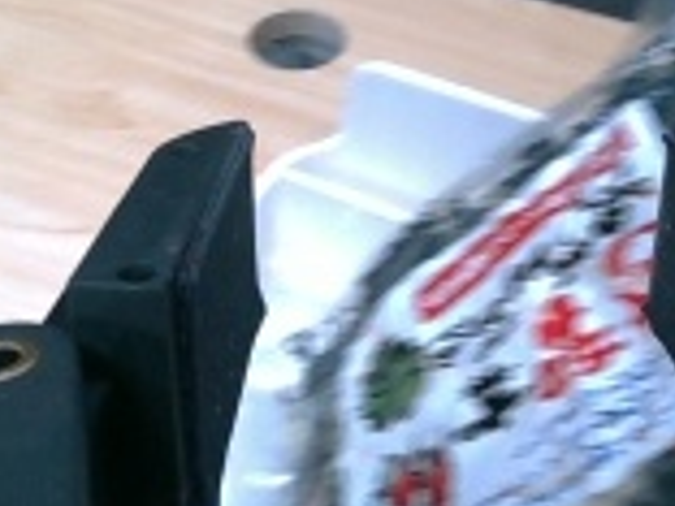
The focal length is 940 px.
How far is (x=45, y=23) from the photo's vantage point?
481mm

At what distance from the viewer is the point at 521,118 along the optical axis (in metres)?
0.307

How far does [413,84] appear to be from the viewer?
1.047 ft

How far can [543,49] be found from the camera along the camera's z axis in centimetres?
47.5

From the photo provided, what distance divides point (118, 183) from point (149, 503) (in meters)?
0.345

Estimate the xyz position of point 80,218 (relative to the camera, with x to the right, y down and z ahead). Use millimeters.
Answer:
(-108, -15, 400)

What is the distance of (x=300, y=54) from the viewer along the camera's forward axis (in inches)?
18.52

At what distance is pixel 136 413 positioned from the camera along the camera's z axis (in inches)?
3.02

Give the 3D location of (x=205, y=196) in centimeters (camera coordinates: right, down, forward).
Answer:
(-1.2, -0.5, 8.7)

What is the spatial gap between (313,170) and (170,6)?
0.197 meters

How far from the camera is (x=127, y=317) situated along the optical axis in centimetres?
7.4

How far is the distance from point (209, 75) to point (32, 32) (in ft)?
0.322

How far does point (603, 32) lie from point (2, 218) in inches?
12.23

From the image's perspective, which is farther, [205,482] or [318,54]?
[318,54]

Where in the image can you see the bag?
[499, 378]

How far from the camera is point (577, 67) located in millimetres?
467
